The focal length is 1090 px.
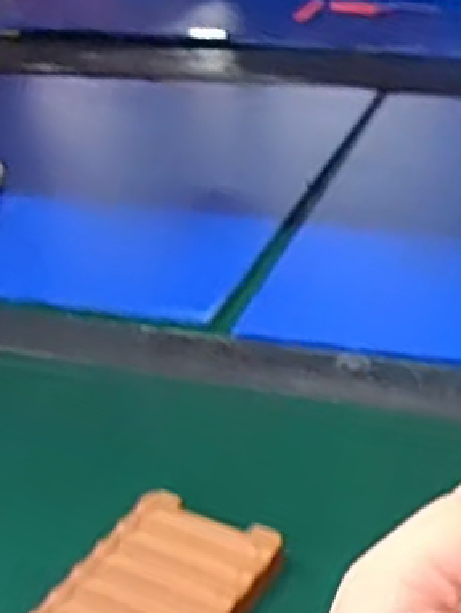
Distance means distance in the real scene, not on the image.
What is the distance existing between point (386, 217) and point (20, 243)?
276 millimetres

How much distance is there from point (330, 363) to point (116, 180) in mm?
1183

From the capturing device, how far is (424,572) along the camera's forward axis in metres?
0.241

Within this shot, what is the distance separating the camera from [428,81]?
1023mm

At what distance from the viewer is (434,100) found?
3.083 feet

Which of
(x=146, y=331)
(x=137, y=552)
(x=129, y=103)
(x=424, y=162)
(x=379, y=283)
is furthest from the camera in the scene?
(x=129, y=103)

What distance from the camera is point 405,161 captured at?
33.77 inches

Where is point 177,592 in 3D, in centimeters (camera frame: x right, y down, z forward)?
(-2.3, 12.3, 46.1)

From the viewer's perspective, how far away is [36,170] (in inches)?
65.15

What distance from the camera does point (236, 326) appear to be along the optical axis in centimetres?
66.2

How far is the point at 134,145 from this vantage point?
1.737m

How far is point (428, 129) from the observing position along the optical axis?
90.9cm

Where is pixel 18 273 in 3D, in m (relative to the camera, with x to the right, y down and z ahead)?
(-0.153, -0.023, 0.803)

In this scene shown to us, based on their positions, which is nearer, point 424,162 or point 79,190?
point 424,162

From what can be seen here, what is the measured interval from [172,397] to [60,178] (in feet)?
3.684

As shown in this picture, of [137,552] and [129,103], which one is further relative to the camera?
[129,103]

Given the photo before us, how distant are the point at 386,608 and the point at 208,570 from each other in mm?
237

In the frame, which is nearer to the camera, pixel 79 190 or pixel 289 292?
pixel 289 292

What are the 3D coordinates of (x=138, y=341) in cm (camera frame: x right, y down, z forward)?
(-5.5, 2.1, 65.7)

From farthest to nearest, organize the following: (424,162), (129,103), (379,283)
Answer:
(129,103) > (424,162) > (379,283)

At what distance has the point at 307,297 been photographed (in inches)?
27.54

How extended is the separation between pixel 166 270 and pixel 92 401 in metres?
0.301

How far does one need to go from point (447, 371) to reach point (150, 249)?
15.75 inches
